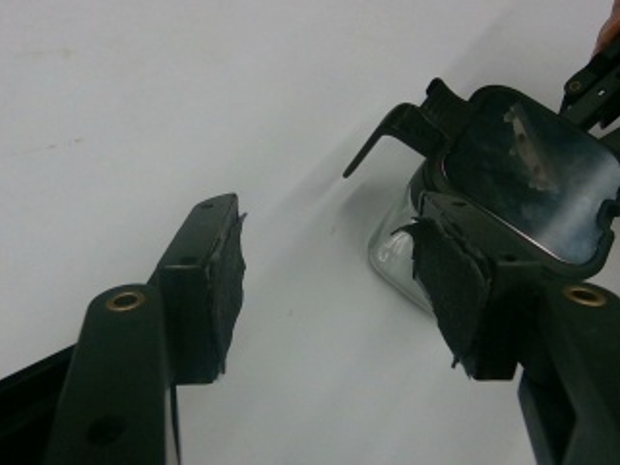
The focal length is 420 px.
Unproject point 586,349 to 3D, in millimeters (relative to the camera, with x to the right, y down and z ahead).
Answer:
(40, 17, 61)

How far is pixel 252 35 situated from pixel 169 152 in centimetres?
11.6

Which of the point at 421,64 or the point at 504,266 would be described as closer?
the point at 504,266

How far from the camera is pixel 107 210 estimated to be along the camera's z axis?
22.2 centimetres

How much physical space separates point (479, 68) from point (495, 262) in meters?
0.30

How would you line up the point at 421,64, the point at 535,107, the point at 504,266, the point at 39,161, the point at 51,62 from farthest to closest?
1. the point at 421,64
2. the point at 51,62
3. the point at 39,161
4. the point at 535,107
5. the point at 504,266

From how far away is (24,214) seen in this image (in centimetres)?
21.3

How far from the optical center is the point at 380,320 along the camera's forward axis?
0.725 feet

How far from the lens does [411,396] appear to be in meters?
0.21

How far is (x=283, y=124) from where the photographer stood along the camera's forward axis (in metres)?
0.27

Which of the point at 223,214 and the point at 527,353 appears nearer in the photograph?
the point at 527,353

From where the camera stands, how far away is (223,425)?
186mm

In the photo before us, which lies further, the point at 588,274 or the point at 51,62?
the point at 51,62

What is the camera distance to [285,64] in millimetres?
291

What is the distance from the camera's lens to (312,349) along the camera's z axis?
20.8 cm

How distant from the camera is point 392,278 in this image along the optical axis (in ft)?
0.75

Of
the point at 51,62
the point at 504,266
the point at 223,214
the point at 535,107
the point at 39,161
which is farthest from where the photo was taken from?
the point at 51,62

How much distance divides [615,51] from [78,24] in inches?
12.49

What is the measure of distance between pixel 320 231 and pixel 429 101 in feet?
0.30

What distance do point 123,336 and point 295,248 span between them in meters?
0.17

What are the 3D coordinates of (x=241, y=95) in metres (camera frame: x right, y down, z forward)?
(-0.045, -0.089, 0.272)

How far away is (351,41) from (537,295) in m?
0.28

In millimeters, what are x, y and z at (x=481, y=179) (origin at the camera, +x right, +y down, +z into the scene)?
(68, -21, 169)
